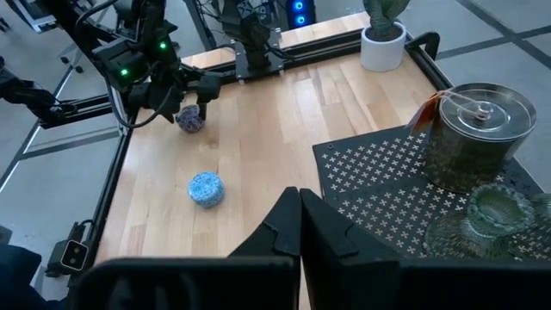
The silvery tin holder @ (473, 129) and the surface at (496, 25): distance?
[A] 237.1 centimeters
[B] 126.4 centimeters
A
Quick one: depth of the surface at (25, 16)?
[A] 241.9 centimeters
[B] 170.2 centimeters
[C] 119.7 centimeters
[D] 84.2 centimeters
A
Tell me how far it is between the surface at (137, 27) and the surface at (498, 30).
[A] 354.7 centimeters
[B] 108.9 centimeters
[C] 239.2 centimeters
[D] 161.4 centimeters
C
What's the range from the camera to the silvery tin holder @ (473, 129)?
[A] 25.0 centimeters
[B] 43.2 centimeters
A
